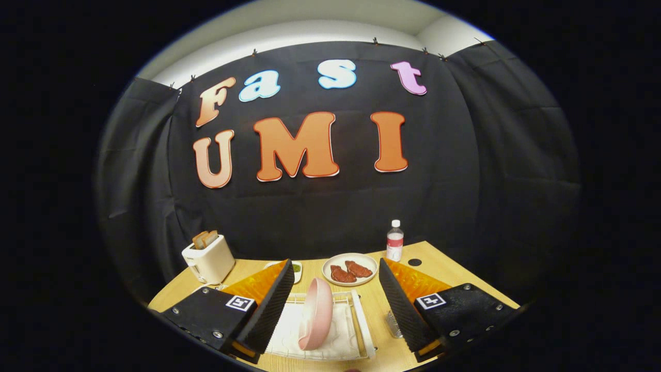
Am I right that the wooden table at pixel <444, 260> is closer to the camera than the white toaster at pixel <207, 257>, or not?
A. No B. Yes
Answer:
A.
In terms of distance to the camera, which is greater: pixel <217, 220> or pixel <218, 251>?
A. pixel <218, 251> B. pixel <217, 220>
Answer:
B.
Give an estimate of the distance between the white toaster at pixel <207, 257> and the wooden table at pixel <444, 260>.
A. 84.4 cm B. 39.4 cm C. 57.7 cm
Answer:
A.
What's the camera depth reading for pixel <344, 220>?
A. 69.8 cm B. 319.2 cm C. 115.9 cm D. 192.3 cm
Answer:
A.
